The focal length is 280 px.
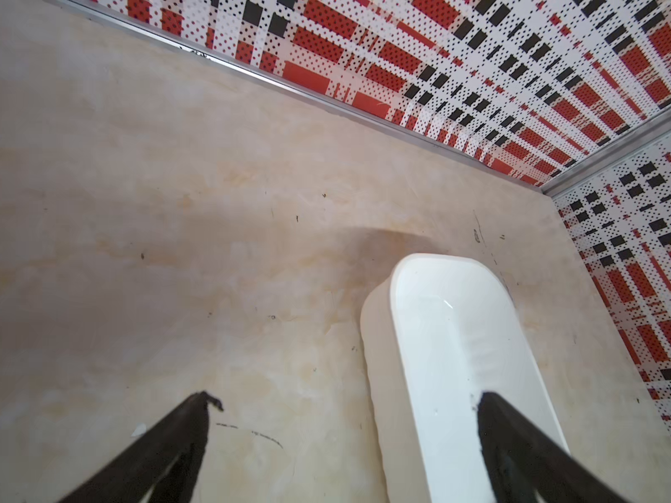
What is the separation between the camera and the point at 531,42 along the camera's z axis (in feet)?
1.309

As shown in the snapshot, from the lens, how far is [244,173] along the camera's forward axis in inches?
11.00

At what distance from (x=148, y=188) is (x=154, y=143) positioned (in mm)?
46

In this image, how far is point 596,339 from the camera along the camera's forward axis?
19.28 inches

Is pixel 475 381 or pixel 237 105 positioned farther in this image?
pixel 237 105

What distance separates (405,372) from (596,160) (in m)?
0.759

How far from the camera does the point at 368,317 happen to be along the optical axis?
9.67 inches

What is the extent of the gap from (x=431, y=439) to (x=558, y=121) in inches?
23.35

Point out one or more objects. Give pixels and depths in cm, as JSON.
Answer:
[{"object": "bin", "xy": [448, 348], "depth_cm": 30.3}]

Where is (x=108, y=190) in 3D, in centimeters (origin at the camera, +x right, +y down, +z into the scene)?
(-17.1, -4.3, 21.3)

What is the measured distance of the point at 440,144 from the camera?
525 millimetres

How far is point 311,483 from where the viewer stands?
0.194 meters

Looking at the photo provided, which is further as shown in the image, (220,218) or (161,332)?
(220,218)

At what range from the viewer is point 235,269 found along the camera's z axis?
233mm

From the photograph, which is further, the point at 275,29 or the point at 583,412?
the point at 583,412

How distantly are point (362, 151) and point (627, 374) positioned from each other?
59.4 cm

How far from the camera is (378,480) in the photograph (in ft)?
0.707

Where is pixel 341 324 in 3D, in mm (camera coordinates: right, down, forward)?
(6, 62, 257)
